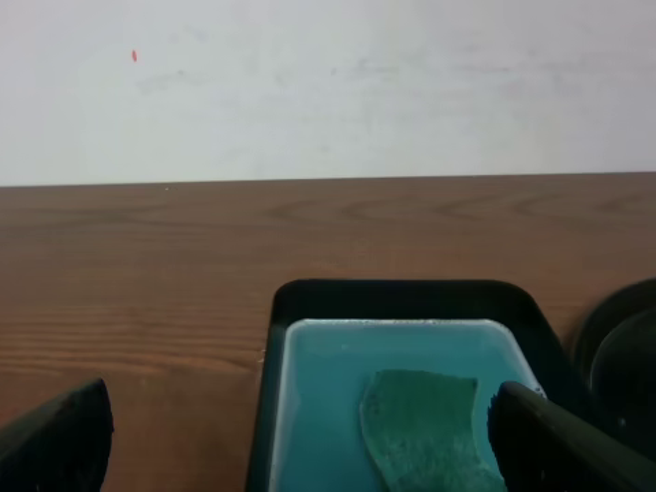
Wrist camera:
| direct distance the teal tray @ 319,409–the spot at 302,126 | 38 cm |
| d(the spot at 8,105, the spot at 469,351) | 61 cm |
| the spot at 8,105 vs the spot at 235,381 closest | The spot at 235,381 |
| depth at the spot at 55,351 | 32 cm |
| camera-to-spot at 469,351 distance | 32 cm |
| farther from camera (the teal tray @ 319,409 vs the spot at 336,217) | The spot at 336,217 |
